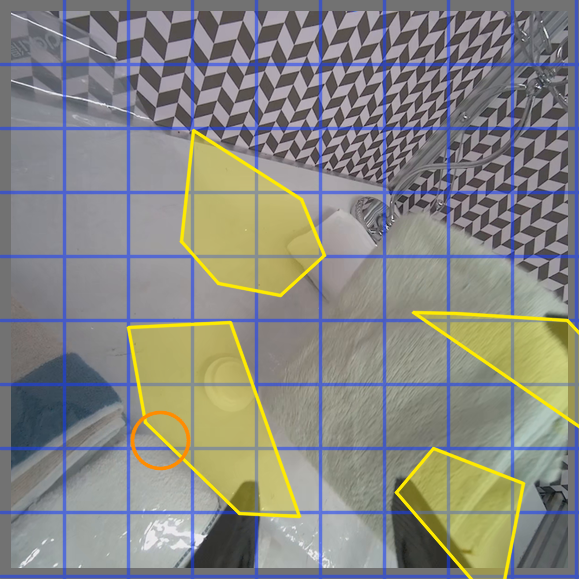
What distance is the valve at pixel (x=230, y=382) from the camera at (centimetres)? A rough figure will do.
Around 34 centimetres.

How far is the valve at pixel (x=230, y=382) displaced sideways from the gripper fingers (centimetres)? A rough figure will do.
Around 7 centimetres to the left.

